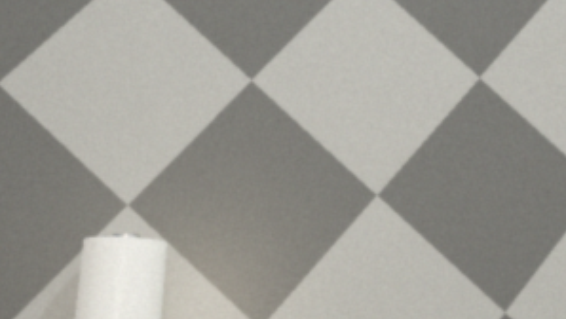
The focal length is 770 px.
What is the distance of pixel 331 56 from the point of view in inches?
7.99

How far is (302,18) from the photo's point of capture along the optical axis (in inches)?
8.03

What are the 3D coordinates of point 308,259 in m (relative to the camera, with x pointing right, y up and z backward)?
(0.007, -0.024, -0.193)

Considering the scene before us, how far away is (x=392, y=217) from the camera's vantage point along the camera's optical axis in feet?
0.645

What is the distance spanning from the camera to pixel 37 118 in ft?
0.633

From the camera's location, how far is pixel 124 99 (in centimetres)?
19.6

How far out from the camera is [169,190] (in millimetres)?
193

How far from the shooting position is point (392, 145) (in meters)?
0.200

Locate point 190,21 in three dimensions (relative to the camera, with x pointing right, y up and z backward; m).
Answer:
(-0.024, 0.036, -0.201)

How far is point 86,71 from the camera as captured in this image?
0.643ft

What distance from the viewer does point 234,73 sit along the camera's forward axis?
200 mm
